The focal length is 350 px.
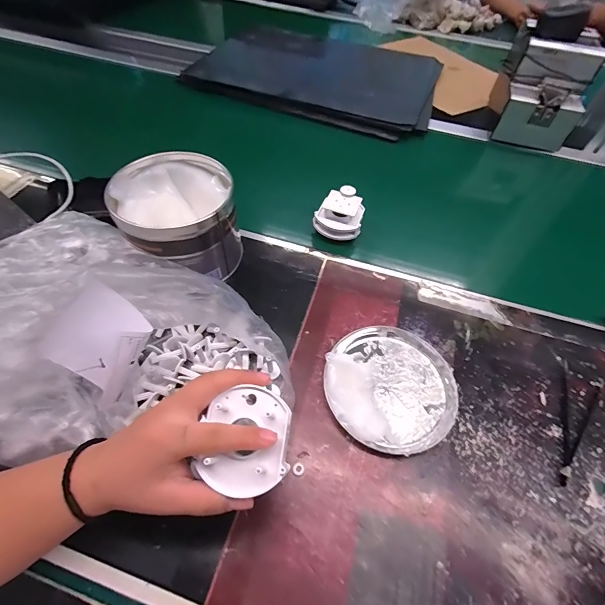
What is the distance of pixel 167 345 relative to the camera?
0.36 meters

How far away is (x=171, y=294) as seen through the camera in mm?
325

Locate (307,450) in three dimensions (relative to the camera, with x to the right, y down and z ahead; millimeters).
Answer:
(4, 134, 312)

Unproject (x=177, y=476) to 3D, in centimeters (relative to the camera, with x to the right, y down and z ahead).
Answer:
(-8.4, 11.7, 23.3)

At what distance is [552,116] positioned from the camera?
603 mm

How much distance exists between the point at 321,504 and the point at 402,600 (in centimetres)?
8.4

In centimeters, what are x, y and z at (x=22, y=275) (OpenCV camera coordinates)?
(-26.1, -2.5, 32.2)

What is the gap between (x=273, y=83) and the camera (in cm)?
70.6

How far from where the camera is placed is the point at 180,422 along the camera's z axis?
22.9 centimetres

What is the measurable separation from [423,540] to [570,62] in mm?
748

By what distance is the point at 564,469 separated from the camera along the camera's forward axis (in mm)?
312

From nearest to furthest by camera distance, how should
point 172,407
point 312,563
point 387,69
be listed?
1. point 172,407
2. point 312,563
3. point 387,69

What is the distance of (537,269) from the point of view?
0.85m

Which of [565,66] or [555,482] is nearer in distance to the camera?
[555,482]

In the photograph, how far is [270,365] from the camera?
356 millimetres

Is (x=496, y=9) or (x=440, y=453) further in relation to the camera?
(x=496, y=9)

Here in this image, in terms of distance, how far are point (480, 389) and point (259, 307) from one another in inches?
9.94

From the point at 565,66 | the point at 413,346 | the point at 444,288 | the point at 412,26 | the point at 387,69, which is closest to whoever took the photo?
the point at 413,346

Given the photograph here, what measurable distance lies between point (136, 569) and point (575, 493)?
0.37 metres

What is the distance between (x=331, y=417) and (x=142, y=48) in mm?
1173

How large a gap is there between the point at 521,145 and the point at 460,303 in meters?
0.43

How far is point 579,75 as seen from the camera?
23.10 inches

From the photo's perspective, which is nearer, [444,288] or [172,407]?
[172,407]
